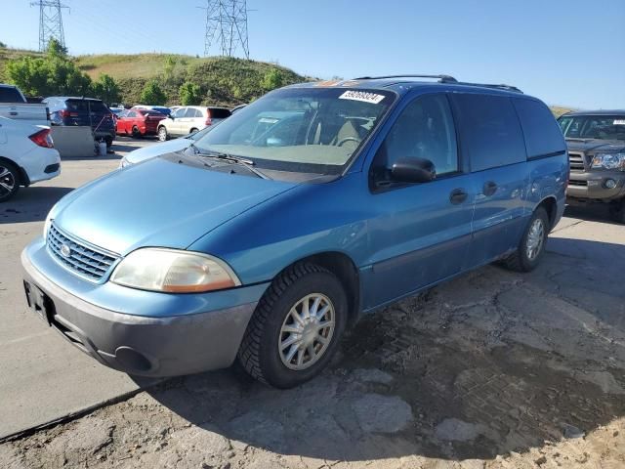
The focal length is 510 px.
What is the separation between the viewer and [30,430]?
252 cm

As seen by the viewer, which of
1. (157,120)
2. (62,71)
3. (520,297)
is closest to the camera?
(520,297)

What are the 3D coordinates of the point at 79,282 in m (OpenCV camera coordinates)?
(-1.18, 0.24, 2.57)

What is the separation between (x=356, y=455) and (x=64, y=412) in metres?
1.53

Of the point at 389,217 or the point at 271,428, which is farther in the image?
the point at 389,217

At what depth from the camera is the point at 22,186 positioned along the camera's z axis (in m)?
8.41

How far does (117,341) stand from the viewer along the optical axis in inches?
93.0

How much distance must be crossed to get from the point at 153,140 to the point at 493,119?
68.0ft

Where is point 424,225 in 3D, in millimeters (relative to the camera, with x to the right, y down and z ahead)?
(766, -64, 3486)

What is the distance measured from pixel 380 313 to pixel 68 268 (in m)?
2.36

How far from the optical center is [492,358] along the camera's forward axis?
11.5 feet

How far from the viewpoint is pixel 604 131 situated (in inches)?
361

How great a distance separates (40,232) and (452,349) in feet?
16.3

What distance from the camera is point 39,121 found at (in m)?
10.4

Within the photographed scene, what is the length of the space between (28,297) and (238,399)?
4.46ft

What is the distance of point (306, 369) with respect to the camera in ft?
9.83

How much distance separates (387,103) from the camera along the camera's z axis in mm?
3447

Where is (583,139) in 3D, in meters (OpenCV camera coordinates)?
(4.84, -1.70, 9.09)

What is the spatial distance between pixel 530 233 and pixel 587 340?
60.6 inches

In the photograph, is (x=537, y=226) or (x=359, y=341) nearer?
(x=359, y=341)

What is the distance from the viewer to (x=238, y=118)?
13.6 feet

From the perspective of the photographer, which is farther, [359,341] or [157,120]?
[157,120]

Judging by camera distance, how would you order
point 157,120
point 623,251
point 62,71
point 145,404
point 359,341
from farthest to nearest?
point 62,71
point 157,120
point 623,251
point 359,341
point 145,404
